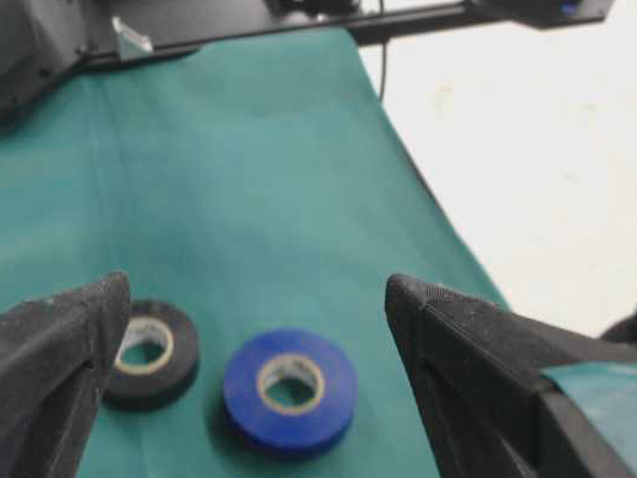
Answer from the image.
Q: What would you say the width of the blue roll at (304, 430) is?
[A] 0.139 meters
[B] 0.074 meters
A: [B] 0.074 meters
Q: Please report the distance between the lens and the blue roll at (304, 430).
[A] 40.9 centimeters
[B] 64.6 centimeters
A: [A] 40.9 centimeters
